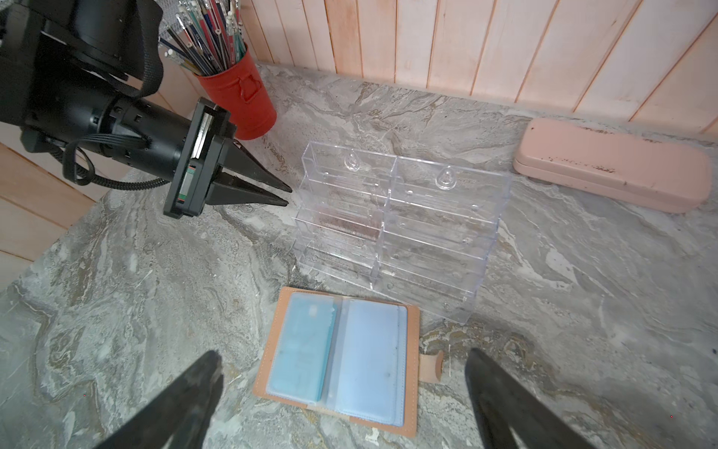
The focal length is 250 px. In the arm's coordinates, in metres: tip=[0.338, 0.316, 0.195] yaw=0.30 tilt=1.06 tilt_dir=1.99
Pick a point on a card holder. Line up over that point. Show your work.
Card holder: pixel (408, 362)
Spot straight below the gripper: (383, 386)
Gap right in the image ~ 0.026 m
Gap up in the image ~ 0.019 m
Image right, in the arm's axes = (cos(yaw), sin(yaw)) = (cos(0.30), sin(0.30)) = (0.955, 0.296)
Image up, in the arm's axes = (-sin(yaw), cos(yaw)) = (-0.296, 0.955)
Move = gap right * image right + gap up * image up = 0.026 * (0.955, 0.296) + 0.019 * (-0.296, 0.955) = (0.019, 0.026) m
New position = tip + move = (0.338, 0.316) + (0.019, 0.026) = (0.357, 0.342) m
Distance to move = sqrt(0.019**2 + 0.026**2) = 0.032 m
Lined up to begin with (within 0.02 m)? 0.032 >= 0.02, so no
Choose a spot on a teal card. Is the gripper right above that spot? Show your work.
Teal card: pixel (299, 346)
Spot straight below the gripper: (383, 386)
Gap right in the image ~ -0.084 m
Gap up in the image ~ 0.033 m
Image right, in the arm's axes = (cos(yaw), sin(yaw)) = (cos(0.30), sin(0.30)) = (0.955, 0.296)
Image up, in the arm's axes = (-sin(yaw), cos(yaw)) = (-0.296, 0.955)
Move = gap right * image right + gap up * image up = -0.084 * (0.955, 0.296) + 0.033 * (-0.296, 0.955) = (-0.090, 0.007) m
New position = tip + move = (0.338, 0.316) + (-0.090, 0.007) = (0.248, 0.323) m
Distance to move = sqrt((-0.090)**2 + 0.007**2) = 0.090 m
Lined up (within 0.02 m)? 0.090 >= 0.02, so no
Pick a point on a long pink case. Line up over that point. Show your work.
Long pink case: pixel (613, 167)
Spot straight below the gripper: (383, 386)
Gap right in the image ~ 0.268 m
Gap up in the image ~ 0.191 m
Image right, in the arm's axes = (cos(yaw), sin(yaw)) = (cos(0.30), sin(0.30)) = (0.955, 0.296)
Image up, in the arm's axes = (-sin(yaw), cos(yaw)) = (-0.296, 0.955)
Move = gap right * image right + gap up * image up = 0.268 * (0.955, 0.296) + 0.191 * (-0.296, 0.955) = (0.199, 0.262) m
New position = tip + move = (0.338, 0.316) + (0.199, 0.262) = (0.537, 0.578) m
Distance to move = sqrt(0.199**2 + 0.262**2) = 0.329 m
Lined up to begin with (within 0.02 m)? 0.329 >= 0.02, so no
